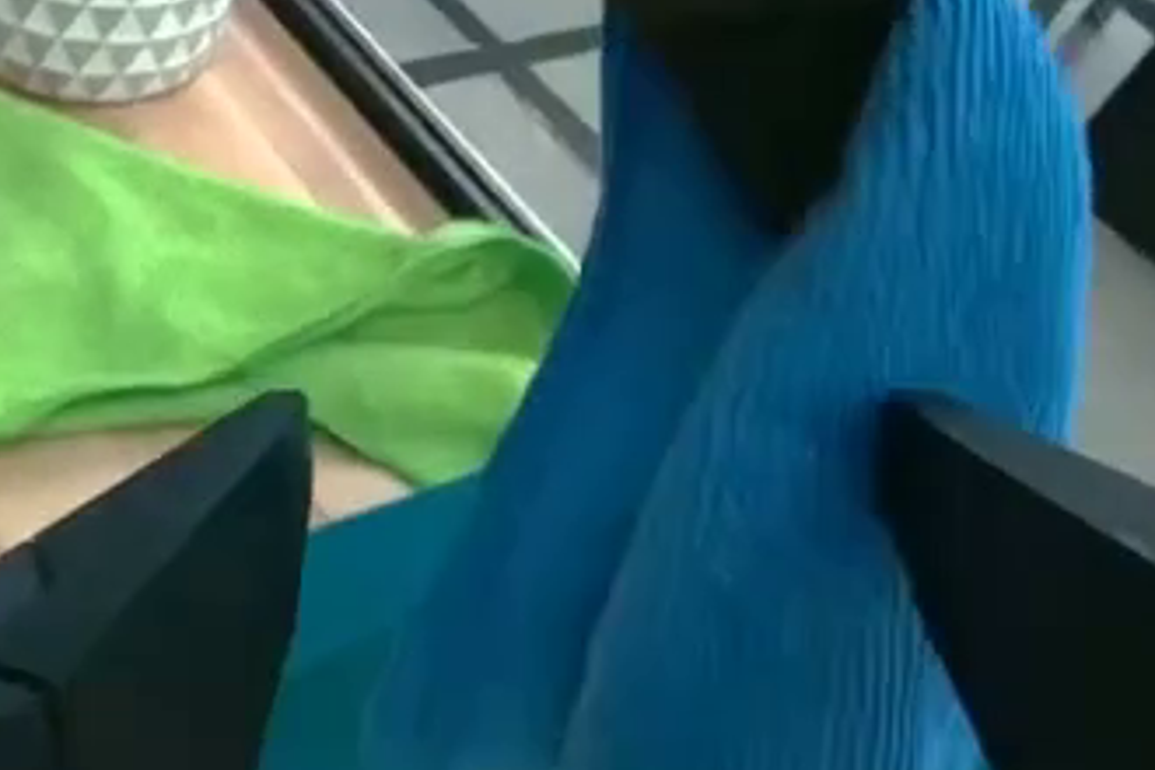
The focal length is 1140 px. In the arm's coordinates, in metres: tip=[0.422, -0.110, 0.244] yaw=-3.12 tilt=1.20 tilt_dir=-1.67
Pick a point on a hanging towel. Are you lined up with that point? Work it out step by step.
Hanging towel: at (806, 495)
Where the gripper would land, going straight down: (483, 675)
Gap right in the image ≈ 0.019 m
Gap up in the image ≈ -0.001 m
Image right, in the arm's axes = (cos(yaw), sin(yaw)) = (cos(-3.12), sin(-3.12)) = (-1.000, -0.022)
Image up, in the arm's axes = (-sin(yaw), cos(yaw)) = (0.022, -1.000)
Move = gap right × image right + gap up × image up = 0.019 × (-1.000, -0.022) + (-0.001) × (0.022, -1.000) = (-0.019, 0.001) m
Target = tip + move = (0.422, -0.110) + (-0.019, 0.001) = (0.403, -0.109) m
Distance to move = √((-0.019)² + 0.001²) = 0.019 m
Lined up (within 0.02 m)? 0.019 < 0.02, so yes
